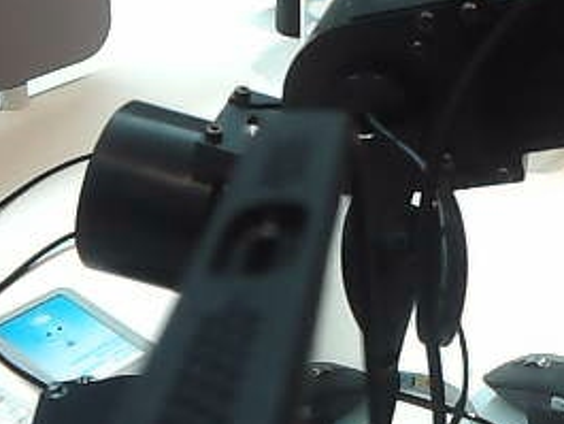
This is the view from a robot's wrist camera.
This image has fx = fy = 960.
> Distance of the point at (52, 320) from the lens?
62.9 centimeters
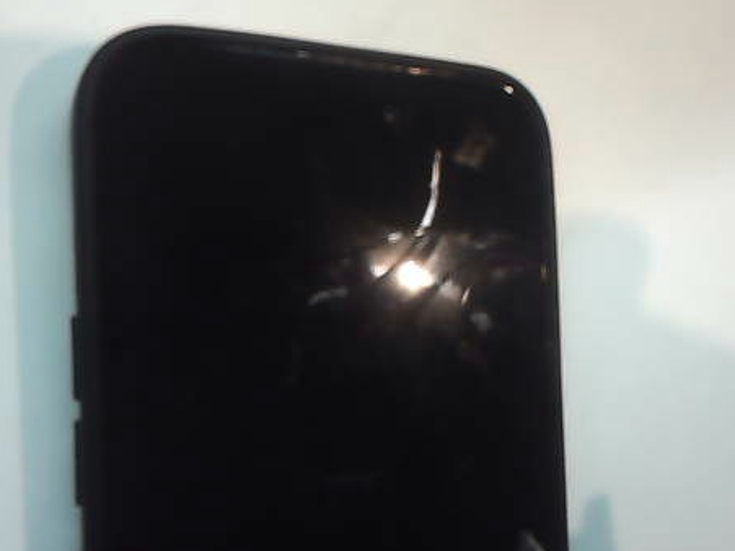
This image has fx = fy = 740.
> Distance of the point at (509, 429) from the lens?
12.5 centimeters
